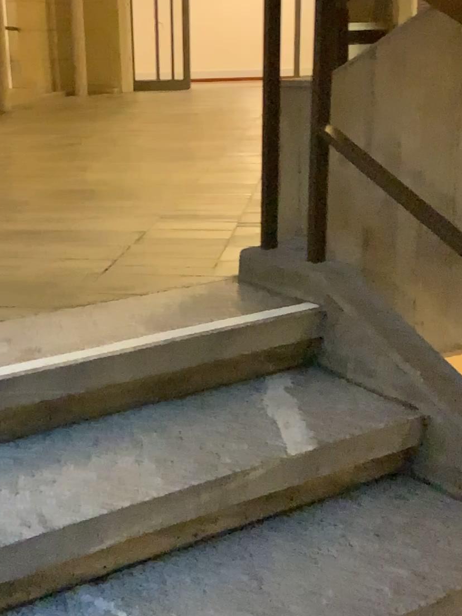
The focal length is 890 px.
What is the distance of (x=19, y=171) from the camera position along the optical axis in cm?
432

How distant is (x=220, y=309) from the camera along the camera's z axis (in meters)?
2.11

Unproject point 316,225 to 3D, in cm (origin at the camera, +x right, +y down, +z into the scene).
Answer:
(21, -21, 225)

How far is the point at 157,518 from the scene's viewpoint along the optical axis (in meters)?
1.59

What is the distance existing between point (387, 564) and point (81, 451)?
0.60 meters

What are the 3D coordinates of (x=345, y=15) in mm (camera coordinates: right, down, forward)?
(261, -668, 2068)

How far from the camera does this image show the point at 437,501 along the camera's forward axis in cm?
187

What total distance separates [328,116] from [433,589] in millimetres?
1110

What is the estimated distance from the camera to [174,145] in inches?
195

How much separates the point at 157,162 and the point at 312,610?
3.22 meters

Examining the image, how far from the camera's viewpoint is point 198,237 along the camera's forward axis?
2.84 meters

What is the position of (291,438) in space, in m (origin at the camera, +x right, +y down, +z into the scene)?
(0.12, 0.26, 1.80)

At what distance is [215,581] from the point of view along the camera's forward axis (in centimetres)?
157

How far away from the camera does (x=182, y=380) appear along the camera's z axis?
1965mm

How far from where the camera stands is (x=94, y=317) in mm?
2047

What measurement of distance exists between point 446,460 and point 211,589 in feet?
2.02
